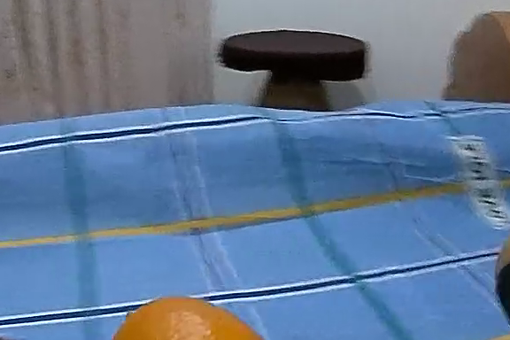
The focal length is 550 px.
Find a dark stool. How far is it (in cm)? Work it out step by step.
Location: (297, 61)
Endpoints: (223, 64), (364, 74)
Size in pixels = sqrt((364 - 223)^2 + (74 - 64)^2) = 141 px
Physical size: about 55.5 cm
Depth = focal length * physical size / size in pixels = 550 * 55.5 / 141 = 216.5 cm
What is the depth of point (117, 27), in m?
1.898
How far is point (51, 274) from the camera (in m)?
0.328
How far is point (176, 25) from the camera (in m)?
2.262
